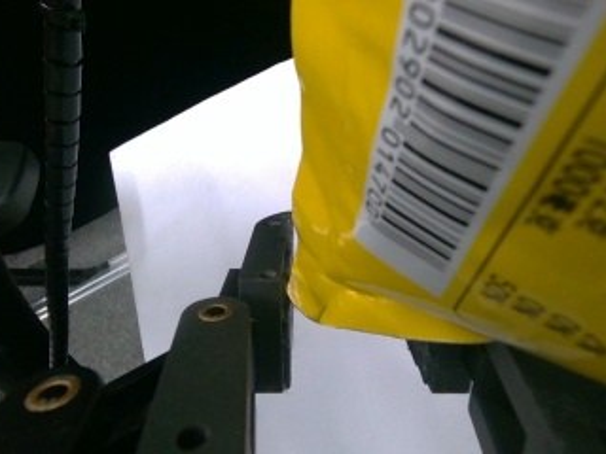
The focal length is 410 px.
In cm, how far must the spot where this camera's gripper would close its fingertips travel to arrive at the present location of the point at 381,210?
5.8

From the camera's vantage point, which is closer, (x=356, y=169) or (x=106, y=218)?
(x=356, y=169)

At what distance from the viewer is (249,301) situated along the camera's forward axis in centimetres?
8.3

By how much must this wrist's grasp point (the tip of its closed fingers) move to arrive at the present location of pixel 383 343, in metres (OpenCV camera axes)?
(0.028, 0.050, 0.086)

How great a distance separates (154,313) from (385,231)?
0.764 feet

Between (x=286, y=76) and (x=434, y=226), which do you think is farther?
(x=286, y=76)

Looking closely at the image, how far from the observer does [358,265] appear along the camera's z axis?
2.41 inches

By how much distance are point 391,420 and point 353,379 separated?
0.98 inches

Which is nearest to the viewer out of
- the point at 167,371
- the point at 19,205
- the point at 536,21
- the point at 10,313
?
the point at 536,21

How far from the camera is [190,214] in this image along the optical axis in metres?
0.301

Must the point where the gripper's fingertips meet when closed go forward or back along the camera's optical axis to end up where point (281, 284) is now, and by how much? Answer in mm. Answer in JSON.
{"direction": "back", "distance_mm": 29}

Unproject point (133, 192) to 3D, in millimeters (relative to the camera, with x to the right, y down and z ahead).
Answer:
(-139, -29, 341)

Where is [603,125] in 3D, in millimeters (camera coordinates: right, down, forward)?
(32, -11, 43)

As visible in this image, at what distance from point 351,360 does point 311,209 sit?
15.0 cm

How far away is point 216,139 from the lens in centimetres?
34.7

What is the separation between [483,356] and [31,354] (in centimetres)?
35.1

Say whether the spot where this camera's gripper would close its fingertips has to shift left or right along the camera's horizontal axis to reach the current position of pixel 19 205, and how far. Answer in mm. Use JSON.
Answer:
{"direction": "left", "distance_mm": 167}

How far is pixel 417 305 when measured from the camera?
6.0 cm

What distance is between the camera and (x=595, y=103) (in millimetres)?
42

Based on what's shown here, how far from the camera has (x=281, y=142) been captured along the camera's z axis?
1.041 ft

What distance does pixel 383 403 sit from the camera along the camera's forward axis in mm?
182

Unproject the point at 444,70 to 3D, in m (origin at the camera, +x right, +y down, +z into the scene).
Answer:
(0.014, -0.015, 0.040)

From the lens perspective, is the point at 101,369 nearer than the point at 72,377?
No

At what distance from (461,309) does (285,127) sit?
0.946 feet

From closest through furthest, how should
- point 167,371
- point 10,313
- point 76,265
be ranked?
point 167,371 → point 10,313 → point 76,265

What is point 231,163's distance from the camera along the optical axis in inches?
12.63
